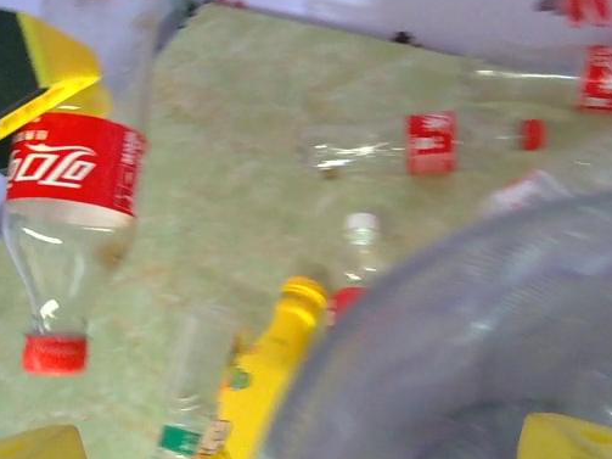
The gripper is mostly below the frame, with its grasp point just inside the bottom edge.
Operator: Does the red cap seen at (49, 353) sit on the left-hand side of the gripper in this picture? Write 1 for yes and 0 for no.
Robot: 1
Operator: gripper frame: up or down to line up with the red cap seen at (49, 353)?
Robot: down
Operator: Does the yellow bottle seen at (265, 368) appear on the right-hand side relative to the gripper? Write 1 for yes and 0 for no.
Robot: 0
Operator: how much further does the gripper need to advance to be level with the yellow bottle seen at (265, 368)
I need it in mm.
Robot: approx. 255mm
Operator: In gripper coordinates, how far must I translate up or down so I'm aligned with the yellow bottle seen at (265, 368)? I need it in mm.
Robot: down: 181mm
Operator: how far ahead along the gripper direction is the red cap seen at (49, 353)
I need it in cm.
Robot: approx. 11.8cm
